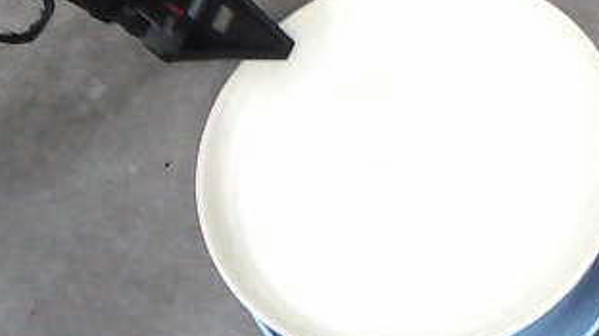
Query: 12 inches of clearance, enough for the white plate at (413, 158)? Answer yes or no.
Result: Yes
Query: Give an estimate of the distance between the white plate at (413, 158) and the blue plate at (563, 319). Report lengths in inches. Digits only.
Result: 4.1
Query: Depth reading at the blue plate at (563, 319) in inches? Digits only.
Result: 15.5
